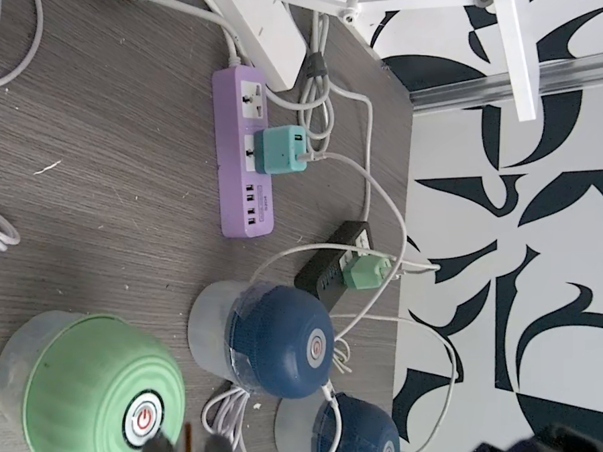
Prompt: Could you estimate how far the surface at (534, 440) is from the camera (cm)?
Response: 13.2 cm

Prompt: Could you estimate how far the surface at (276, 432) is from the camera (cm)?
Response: 52.5 cm

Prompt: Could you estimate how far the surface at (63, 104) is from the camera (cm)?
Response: 29.9 cm

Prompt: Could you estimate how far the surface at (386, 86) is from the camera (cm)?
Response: 81.6 cm

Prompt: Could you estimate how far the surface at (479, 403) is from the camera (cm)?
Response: 83.6 cm

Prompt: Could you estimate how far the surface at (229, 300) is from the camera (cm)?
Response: 39.8 cm

